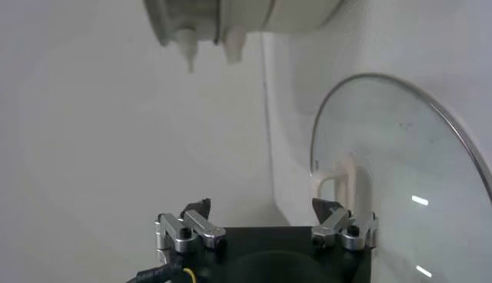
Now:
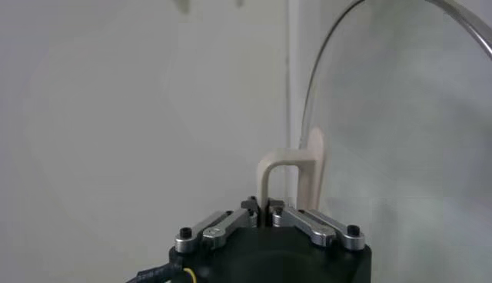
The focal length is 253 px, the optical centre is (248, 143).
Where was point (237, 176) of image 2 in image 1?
[228, 187]
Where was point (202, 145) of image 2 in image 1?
[196, 162]
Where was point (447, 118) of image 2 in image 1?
[372, 145]
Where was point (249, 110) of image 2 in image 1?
[235, 129]
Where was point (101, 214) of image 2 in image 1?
[107, 231]
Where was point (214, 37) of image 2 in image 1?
[202, 70]
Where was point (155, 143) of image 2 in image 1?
[155, 163]
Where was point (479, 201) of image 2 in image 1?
[391, 195]
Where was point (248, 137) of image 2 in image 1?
[236, 152]
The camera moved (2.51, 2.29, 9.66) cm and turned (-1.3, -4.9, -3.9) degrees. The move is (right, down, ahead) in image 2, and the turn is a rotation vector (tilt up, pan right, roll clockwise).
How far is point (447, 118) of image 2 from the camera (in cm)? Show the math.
In image 1: (372, 145)
Lens distortion: small
Without the rotation = (372, 145) rotated by (1.3, 4.9, 3.9) degrees = (400, 149)
Disparity in x = 400 - 447 = -47 px
Pixels from centre = 400 - 248 = 152 px
Depth = (focal length * move right - pixels from centre * move ahead) / disparity = (253 * 2.51 - 152 * 9.66) / (-47) = (635.03 - 1468.32) / (-47) = -833.29 / (-47) = 17.7 cm
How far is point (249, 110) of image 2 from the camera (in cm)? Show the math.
In image 1: (235, 129)
Lens distortion: small
Without the rotation = (235, 129) rotated by (1.3, 4.9, 3.9) degrees = (258, 123)
Disparity in y = 123 - 110 = 13 px
Pixels from centre = 123 - 143 = -20 px
Depth = (focal length * move down - pixels from centre * move ahead) / disparity = (253 * 2.29 - (-20) * 9.66) / 13 = (579.37 - (-193.2)) / 13 = 772.57 / 13 = 59.4 cm
